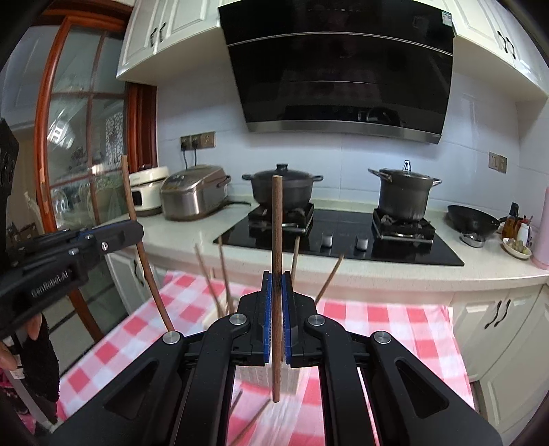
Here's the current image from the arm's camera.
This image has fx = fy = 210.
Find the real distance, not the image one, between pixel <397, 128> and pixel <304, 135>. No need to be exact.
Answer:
About 45 centimeters
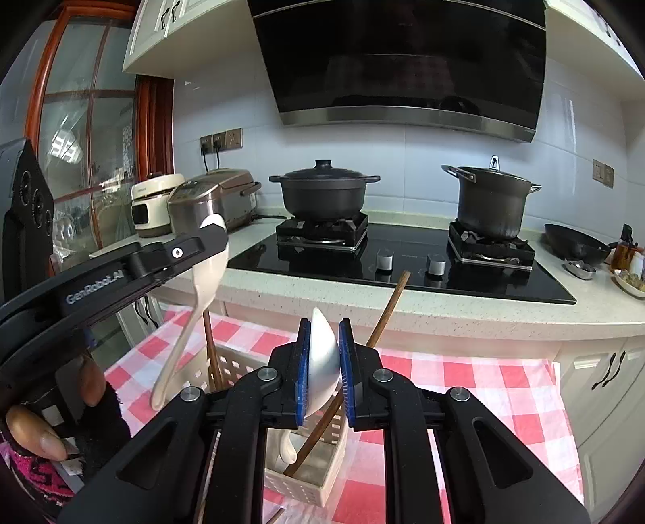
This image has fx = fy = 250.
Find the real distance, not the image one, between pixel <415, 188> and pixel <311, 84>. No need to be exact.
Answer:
About 52 centimeters
